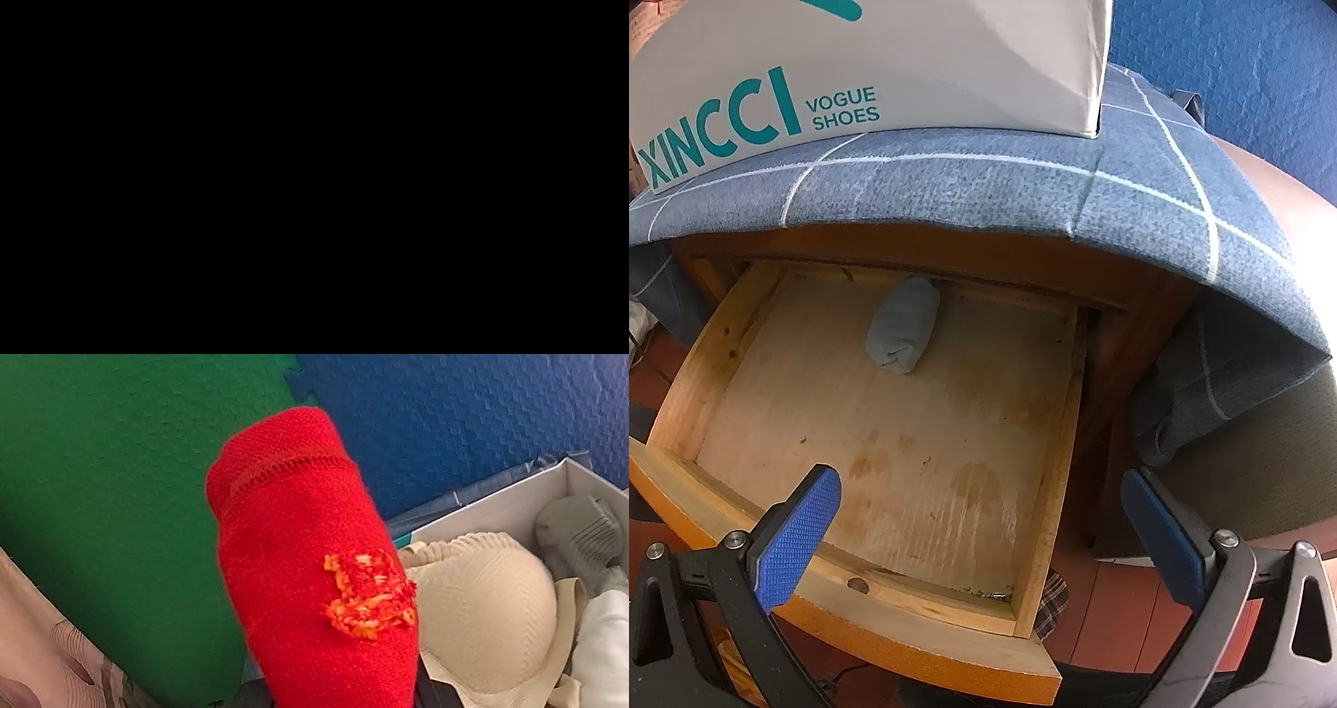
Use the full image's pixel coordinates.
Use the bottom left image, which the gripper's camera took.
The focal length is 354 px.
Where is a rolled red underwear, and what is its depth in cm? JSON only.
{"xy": [317, 597], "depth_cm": 8.2}
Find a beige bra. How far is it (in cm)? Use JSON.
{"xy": [483, 616], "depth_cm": 20.7}
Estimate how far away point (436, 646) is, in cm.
22.0
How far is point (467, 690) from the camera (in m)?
0.20
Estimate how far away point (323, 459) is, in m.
0.09
